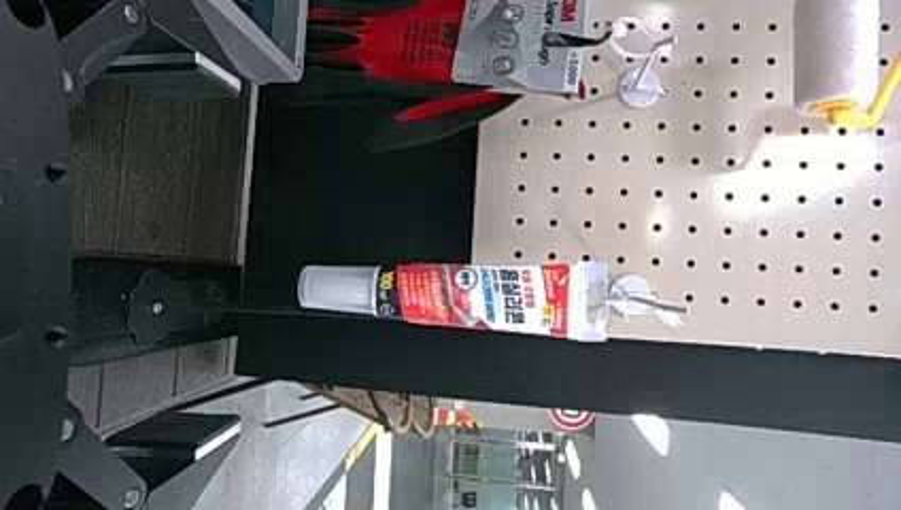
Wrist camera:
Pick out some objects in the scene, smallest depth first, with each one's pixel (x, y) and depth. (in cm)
- white paint roller: [836, 41], 28.7 cm
- red black work glove: [406, 47], 32.3 cm
- white pegboard hook: [630, 294], 38.2 cm
- beige pegboard: [778, 230], 38.2 cm
- white pegboard hook: [640, 88], 39.2 cm

